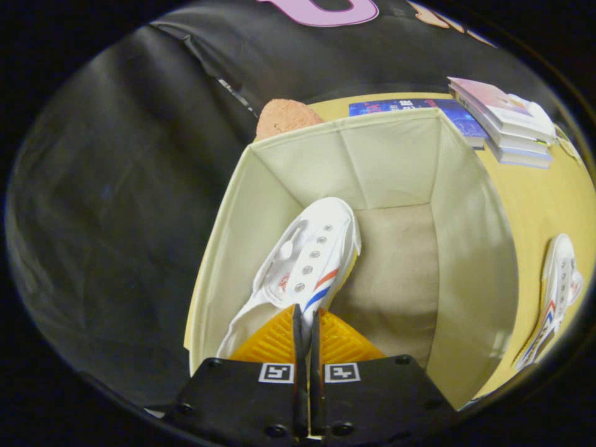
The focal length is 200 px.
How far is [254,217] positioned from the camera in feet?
0.623

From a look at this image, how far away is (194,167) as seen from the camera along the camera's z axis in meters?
0.492

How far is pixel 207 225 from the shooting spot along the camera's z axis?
540 millimetres

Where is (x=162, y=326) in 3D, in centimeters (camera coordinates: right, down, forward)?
(-38.3, 32.1, 39.9)

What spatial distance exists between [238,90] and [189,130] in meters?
0.269

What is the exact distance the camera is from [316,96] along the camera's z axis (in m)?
0.559

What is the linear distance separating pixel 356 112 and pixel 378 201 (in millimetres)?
268

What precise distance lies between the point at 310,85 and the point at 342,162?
21.92 inches

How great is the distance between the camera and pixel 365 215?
10.07 inches

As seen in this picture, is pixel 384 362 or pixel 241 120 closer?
pixel 384 362

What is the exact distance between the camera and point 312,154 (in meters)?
0.188

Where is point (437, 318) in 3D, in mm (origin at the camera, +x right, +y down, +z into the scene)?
(150, 116, 159)

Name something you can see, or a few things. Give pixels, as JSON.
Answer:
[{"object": "shoe", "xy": [309, 261]}, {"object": "box", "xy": [464, 249]}, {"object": "yellow table", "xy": [526, 205]}]

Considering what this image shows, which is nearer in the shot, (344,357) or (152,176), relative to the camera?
(344,357)

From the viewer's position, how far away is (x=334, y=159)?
18.9 centimetres

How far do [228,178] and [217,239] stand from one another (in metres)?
0.491

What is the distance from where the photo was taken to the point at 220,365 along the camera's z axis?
0.060m

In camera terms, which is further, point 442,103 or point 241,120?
point 241,120
